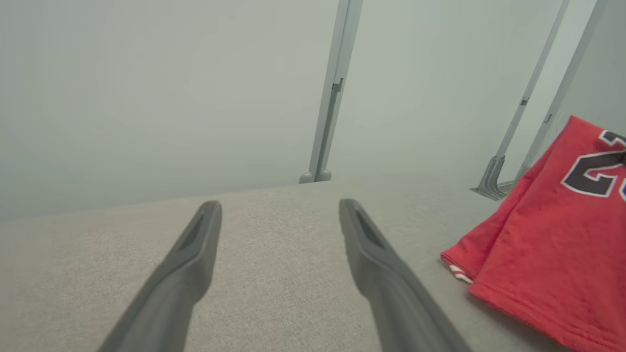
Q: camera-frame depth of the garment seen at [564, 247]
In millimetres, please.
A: 280 mm
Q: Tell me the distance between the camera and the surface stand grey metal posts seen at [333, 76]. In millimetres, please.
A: 783 mm
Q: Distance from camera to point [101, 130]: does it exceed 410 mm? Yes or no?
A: yes
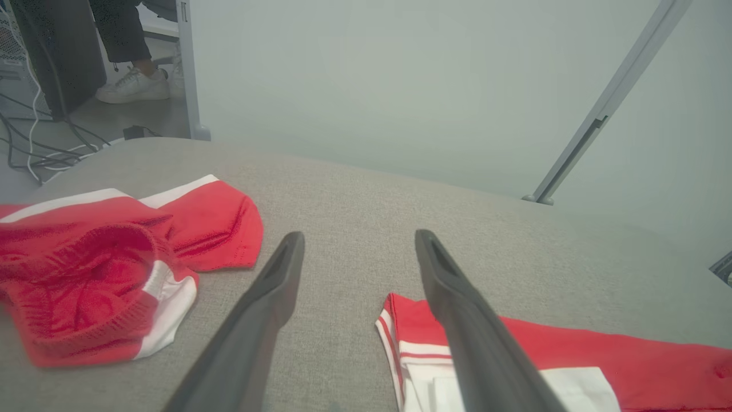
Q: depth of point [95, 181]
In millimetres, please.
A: 311 mm
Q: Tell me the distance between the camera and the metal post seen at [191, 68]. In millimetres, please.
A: 637 mm
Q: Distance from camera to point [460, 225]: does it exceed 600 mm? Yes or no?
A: no
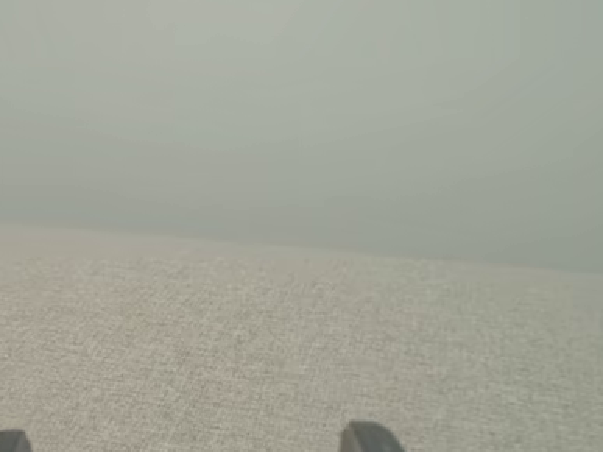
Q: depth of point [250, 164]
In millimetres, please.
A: 690 mm
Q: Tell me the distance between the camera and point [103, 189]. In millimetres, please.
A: 732 mm
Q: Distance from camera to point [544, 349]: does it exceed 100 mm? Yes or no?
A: yes
